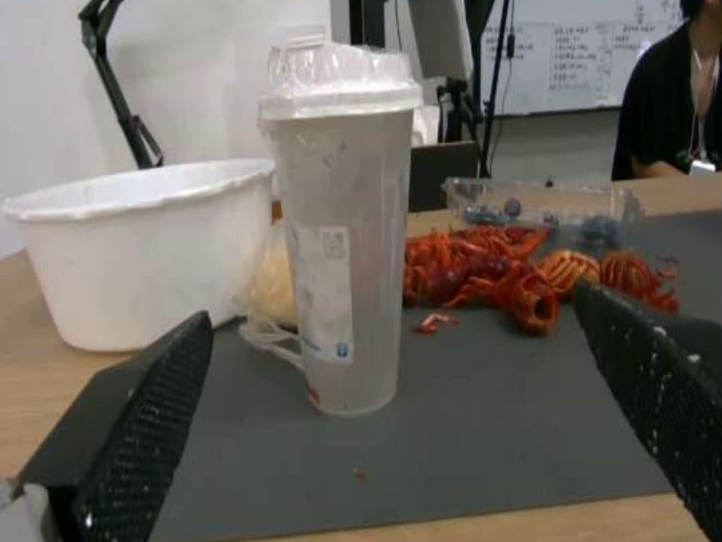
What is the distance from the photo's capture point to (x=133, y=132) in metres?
0.62

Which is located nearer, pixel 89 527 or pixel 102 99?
pixel 89 527

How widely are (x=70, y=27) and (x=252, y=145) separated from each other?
0.33 metres

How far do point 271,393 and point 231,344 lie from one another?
77 millimetres

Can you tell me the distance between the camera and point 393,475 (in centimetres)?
20.6

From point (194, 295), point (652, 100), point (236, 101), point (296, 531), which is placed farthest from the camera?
point (652, 100)

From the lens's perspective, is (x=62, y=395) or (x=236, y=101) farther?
(x=236, y=101)

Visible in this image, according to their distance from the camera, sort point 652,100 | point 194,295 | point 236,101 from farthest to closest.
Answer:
1. point 652,100
2. point 236,101
3. point 194,295

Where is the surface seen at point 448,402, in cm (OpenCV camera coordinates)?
(5.1, 5.7, 25.1)

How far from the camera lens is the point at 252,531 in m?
0.18

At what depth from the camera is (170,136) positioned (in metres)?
0.75

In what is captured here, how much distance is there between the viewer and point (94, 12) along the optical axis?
608 millimetres

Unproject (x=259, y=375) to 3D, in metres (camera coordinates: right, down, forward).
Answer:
(-0.069, 0.053, 0.294)

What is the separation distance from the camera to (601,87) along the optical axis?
257.9 centimetres

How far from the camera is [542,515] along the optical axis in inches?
7.01

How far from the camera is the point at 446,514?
18.3cm

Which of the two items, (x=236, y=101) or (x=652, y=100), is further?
(x=652, y=100)

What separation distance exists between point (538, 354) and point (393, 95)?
0.17 meters

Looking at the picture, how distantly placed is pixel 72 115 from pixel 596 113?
2.81 metres

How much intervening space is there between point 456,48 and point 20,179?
110.5 centimetres

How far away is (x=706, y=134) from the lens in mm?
1710

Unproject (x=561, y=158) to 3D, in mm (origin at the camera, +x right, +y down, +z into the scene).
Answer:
(1316, -552, 2851)

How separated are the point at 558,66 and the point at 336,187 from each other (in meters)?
2.74
